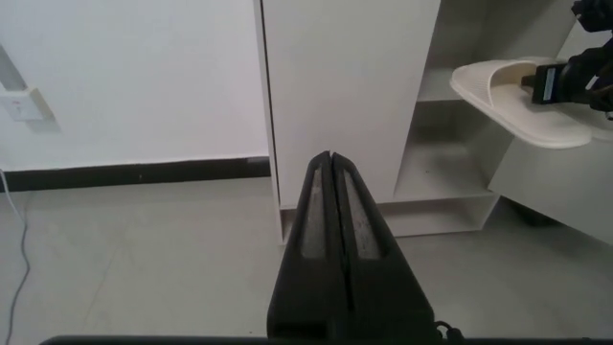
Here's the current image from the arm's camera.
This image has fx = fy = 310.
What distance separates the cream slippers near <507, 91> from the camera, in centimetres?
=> 35.4
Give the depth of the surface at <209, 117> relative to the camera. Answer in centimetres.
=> 69.9
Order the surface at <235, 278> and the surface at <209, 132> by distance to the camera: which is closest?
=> surface at <235, 278>
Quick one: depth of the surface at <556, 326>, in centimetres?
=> 55.9
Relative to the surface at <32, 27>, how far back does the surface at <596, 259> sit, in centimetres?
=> 9.4
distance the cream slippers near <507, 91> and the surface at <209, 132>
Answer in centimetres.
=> 58.3
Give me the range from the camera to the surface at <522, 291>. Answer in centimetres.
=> 60.7
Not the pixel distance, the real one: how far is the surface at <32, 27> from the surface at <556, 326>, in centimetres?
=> 109.8
